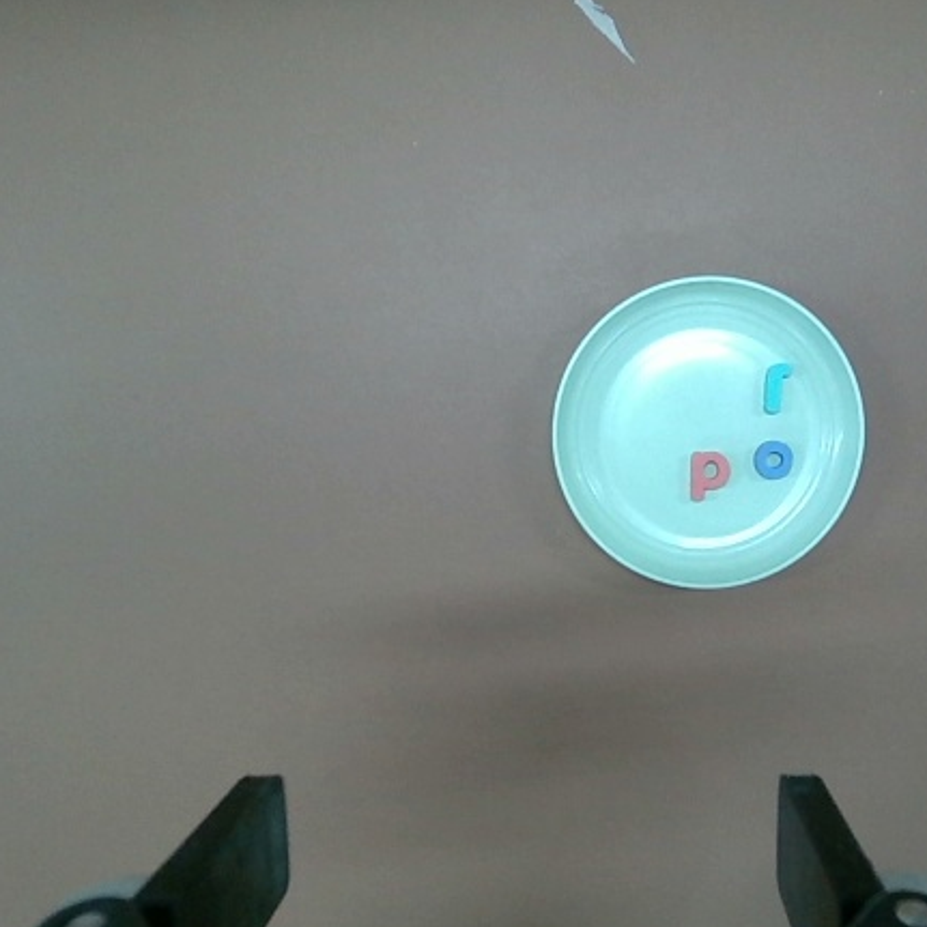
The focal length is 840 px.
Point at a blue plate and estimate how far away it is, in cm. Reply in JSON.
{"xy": [706, 420], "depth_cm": 54.7}
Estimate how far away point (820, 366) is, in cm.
53.3
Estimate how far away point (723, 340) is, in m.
0.542
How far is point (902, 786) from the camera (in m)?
0.572
